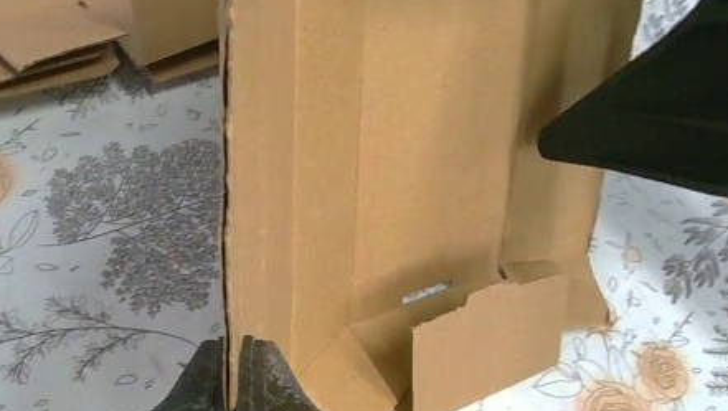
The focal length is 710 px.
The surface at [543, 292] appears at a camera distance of 31.8 centimeters.
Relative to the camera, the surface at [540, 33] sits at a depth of 30.1 centimeters.
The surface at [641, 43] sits 49.6 centimeters from the camera.
